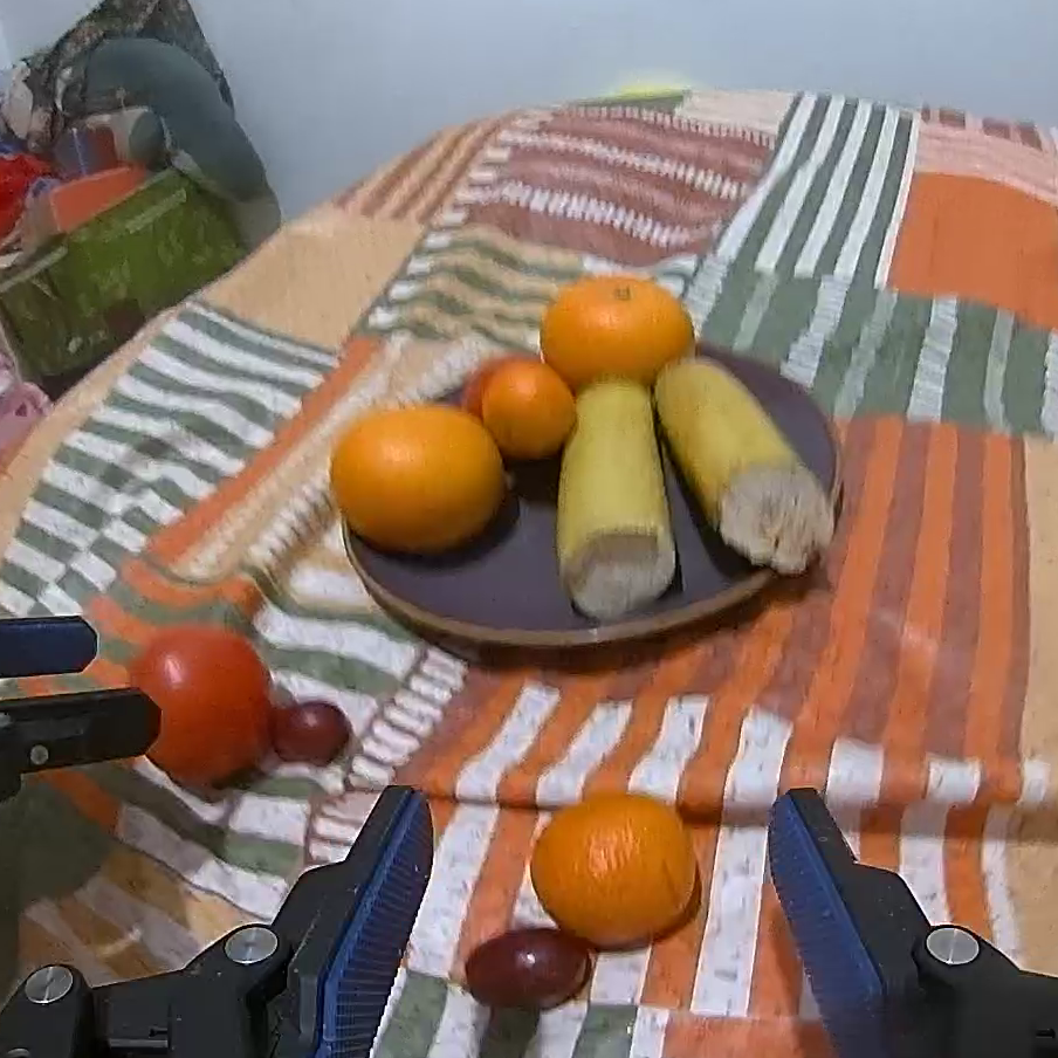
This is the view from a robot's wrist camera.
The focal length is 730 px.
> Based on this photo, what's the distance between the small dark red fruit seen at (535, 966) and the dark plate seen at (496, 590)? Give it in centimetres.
About 13.0 centimetres.
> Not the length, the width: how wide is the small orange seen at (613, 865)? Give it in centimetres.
Probably around 3.6 centimetres.
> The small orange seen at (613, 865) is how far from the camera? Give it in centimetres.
The depth is 14.6 centimetres.
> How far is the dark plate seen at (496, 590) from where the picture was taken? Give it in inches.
The depth is 9.5 inches.
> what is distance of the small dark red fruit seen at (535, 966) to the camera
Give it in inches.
Around 5.7 inches.
